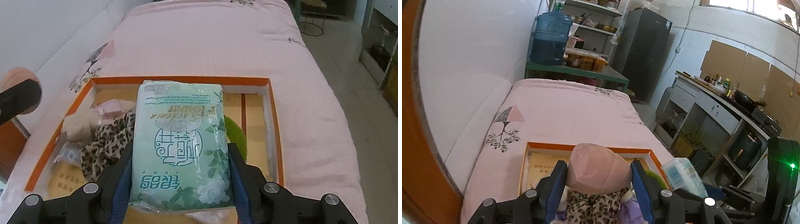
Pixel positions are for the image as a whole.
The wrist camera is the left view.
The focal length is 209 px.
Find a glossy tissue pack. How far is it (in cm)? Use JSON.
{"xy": [180, 149], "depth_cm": 10.0}
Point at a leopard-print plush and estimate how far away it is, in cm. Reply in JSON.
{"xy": [109, 146], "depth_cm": 20.2}
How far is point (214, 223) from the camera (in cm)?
16.5
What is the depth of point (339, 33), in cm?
145.2
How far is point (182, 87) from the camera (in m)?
0.12
